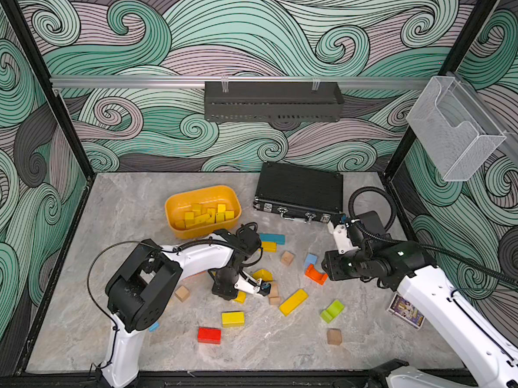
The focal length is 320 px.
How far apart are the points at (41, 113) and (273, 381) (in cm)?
100.9
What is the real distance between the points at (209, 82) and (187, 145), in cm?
28.7
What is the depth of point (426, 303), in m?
0.488
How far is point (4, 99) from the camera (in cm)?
79.7
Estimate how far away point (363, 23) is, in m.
0.861
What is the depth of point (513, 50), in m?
0.750
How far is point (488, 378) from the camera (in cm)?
41.3
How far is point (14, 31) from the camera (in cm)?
83.8
